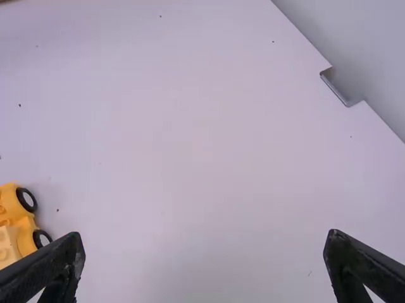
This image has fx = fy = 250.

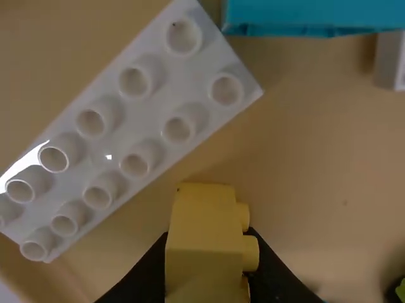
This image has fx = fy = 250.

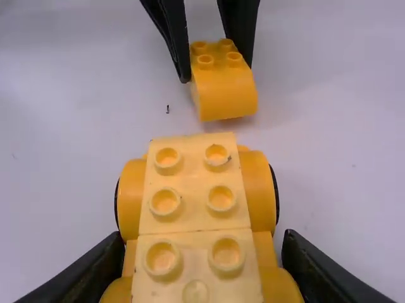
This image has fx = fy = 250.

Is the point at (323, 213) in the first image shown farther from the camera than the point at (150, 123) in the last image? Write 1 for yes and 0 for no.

1

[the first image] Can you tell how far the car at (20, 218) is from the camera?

22.9 centimeters

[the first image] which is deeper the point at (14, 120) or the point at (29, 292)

the point at (14, 120)

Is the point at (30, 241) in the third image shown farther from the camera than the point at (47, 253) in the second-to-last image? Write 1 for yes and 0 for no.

1

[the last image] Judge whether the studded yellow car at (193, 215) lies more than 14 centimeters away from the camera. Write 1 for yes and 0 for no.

0

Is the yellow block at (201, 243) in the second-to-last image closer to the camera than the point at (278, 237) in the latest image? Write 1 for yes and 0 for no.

1

